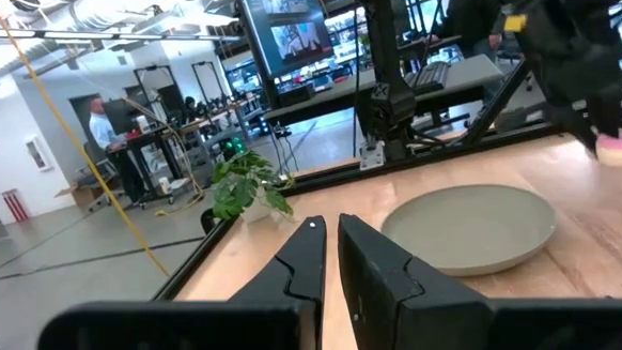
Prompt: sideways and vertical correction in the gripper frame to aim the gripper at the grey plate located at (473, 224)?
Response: Right by 21.4 cm, down by 16.5 cm.

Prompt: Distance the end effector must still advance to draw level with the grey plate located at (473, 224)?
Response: 28.6 cm.

